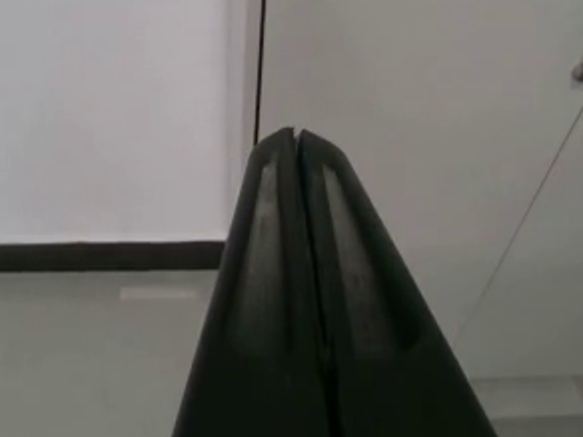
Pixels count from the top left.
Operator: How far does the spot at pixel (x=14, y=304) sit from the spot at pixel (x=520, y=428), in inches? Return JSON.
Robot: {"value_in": 28.4}
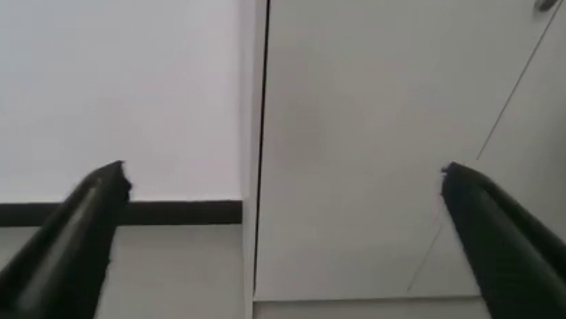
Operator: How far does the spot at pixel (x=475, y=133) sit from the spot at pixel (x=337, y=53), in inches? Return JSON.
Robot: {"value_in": 7.1}
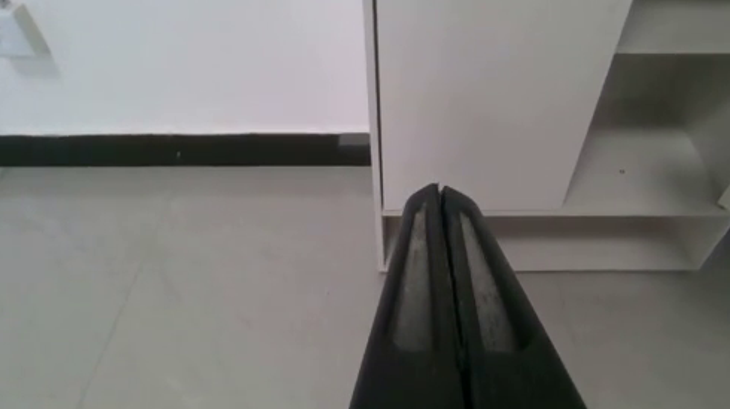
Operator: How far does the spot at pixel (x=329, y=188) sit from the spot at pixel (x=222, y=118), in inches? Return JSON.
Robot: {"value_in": 8.2}
